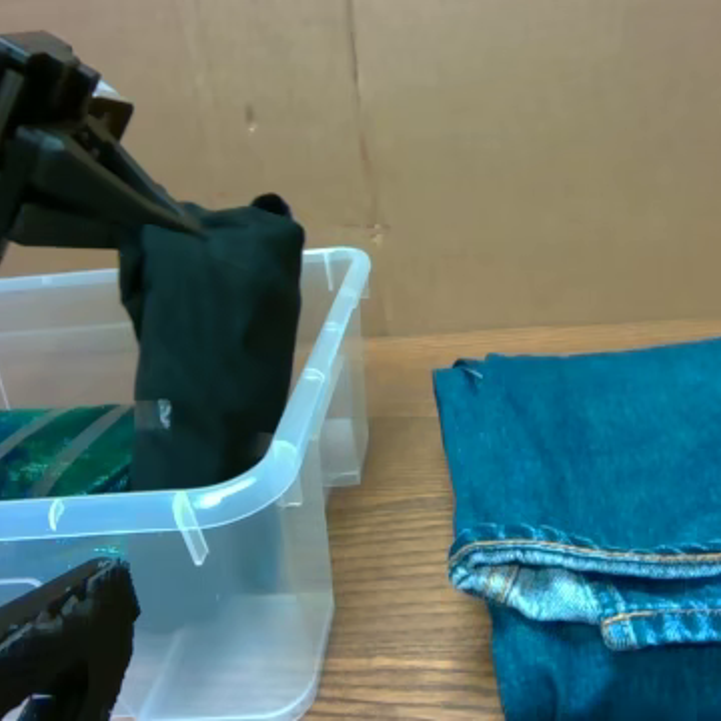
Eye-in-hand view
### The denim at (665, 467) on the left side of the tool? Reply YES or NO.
NO.

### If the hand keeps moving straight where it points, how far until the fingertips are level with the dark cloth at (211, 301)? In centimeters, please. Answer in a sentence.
Only counting the approach direction, the dark cloth at (211, 301) is forward of the fingertip plane by 21.4 cm.

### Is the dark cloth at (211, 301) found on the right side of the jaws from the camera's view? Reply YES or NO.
NO.

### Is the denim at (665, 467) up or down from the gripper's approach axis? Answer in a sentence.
For pointing at the denim at (665, 467), the required vertical shift in the end effector's frame is down.

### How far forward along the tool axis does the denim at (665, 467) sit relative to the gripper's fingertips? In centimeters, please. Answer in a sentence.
The forward distance from the fingertips along the tool axis to the denim at (665, 467) is 21.1 cm.

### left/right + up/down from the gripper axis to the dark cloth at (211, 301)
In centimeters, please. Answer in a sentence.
The in-plane displacement from the gripper axis to the dark cloth at (211, 301) amounts to 10.6 cm left and 3.1 cm down.

